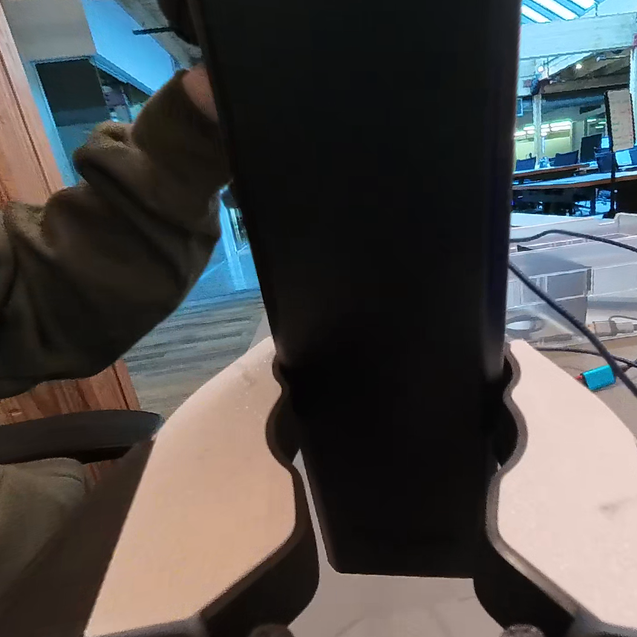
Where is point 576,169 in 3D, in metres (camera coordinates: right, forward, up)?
(2.332, 4.201, 1.321)

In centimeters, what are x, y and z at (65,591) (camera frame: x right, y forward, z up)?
(-3.3, 6.8, -3.7)

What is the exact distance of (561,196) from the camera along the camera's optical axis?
345.4 cm

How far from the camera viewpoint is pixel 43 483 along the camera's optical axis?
13.65 inches

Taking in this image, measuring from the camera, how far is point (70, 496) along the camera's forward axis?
0.356 metres

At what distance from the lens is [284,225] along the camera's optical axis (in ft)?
0.309

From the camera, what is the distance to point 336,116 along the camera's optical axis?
0.276 ft

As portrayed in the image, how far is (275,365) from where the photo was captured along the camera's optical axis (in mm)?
115

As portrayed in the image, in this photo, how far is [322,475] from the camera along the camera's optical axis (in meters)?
0.119

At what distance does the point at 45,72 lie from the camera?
18.395 ft

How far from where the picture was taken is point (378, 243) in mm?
91
